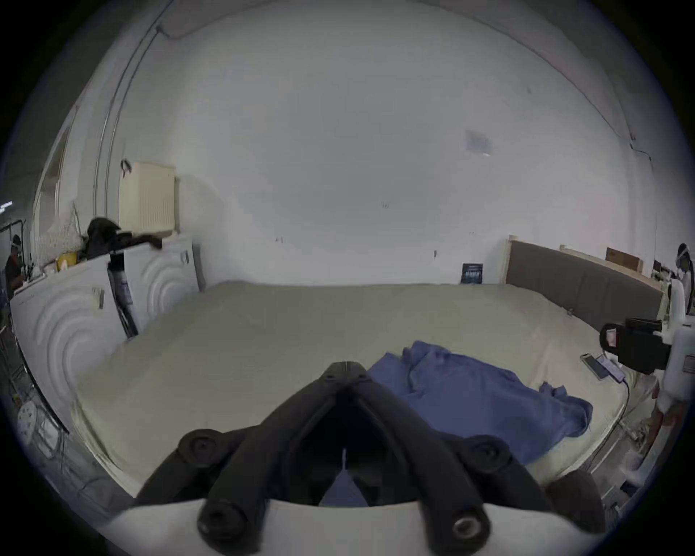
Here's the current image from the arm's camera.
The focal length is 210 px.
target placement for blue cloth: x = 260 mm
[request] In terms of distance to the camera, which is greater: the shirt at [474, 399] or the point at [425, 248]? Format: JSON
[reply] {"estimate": "point at [425, 248]"}
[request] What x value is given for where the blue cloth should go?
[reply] 260 mm
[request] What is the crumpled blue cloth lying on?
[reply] The blue cloth is lying on the bed.
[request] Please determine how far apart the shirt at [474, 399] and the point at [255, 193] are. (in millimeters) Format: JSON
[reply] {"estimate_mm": 1401}
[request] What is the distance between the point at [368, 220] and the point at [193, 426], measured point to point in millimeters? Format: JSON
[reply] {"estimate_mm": 1196}
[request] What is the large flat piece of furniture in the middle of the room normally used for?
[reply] Sleeping or resting on
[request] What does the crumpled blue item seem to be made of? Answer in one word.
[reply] Fabric
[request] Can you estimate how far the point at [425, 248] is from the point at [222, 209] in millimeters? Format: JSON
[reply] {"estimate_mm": 1335}
